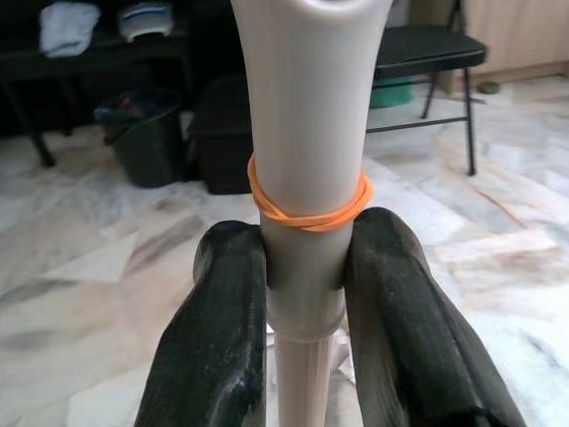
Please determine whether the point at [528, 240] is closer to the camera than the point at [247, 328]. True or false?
false
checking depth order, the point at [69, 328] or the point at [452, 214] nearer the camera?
Looks like the point at [69, 328].
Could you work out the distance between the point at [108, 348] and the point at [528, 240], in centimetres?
About 106.1 centimeters.
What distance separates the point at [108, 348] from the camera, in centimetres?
Close to 91.8 centimeters.
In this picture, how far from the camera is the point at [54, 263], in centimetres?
114.1 centimeters from the camera.
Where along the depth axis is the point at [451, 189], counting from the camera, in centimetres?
Looks like 125.3 centimeters.
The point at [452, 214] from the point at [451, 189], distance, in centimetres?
They're about 11.4 centimeters apart.
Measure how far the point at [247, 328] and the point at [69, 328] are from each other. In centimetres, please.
Roughly 106.0 centimeters.
